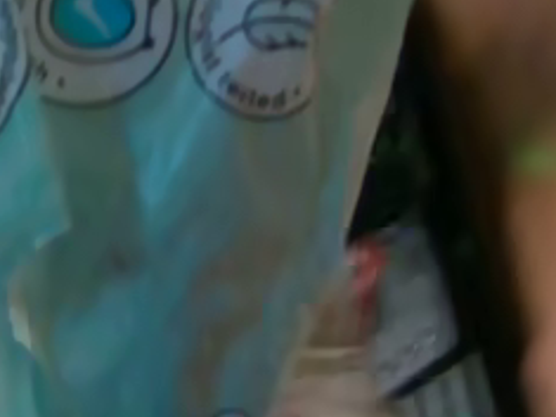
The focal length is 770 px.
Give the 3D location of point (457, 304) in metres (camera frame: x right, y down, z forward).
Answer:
(0.072, 0.040, 0.345)

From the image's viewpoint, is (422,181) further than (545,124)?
Yes

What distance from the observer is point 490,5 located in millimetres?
368

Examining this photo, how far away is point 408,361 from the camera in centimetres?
35.4

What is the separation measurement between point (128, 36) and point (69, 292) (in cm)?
2.5

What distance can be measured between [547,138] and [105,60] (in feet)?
0.91

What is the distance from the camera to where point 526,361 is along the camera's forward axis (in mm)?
321

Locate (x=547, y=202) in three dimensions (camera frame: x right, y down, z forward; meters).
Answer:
(0.099, -0.002, 0.319)

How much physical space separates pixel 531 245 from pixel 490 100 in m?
0.07

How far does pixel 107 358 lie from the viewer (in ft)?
0.22

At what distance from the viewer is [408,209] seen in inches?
14.94

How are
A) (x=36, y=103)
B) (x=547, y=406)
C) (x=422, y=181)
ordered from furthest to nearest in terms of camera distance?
(x=422, y=181) → (x=547, y=406) → (x=36, y=103)

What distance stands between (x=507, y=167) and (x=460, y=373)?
0.09 metres

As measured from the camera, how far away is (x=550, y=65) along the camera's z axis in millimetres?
327

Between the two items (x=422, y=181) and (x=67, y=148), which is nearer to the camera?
(x=67, y=148)

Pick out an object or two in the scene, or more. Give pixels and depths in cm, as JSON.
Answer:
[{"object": "pouch", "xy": [67, 176], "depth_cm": 6.9}]

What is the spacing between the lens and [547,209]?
319mm

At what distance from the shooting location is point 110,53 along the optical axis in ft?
0.24
